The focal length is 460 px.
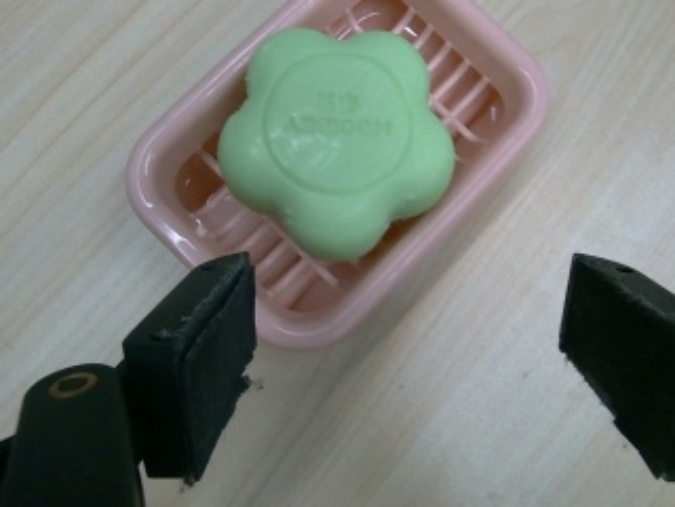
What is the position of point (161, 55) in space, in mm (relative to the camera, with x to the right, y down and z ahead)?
(-66, -75, 177)

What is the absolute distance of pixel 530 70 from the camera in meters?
0.143

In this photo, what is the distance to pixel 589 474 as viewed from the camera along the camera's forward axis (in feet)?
0.519

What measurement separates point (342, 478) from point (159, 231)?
0.337 feet

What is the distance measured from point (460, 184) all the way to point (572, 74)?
84 mm

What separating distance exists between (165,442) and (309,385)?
0.315 feet

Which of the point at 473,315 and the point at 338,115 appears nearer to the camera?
the point at 338,115

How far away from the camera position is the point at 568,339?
9.3cm

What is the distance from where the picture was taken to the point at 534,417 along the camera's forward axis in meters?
0.161

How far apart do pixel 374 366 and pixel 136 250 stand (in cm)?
9.5

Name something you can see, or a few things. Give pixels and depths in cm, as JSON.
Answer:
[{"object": "green flower-shaped soap", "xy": [338, 138], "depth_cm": 11.8}]

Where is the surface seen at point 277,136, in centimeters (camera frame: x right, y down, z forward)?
(-1.5, -3.0, 11.9)

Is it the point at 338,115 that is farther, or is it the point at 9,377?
the point at 9,377

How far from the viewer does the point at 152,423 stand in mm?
69

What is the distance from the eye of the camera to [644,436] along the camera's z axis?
7.2 cm

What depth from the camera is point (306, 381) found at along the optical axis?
0.162 metres

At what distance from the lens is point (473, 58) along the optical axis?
0.500ft
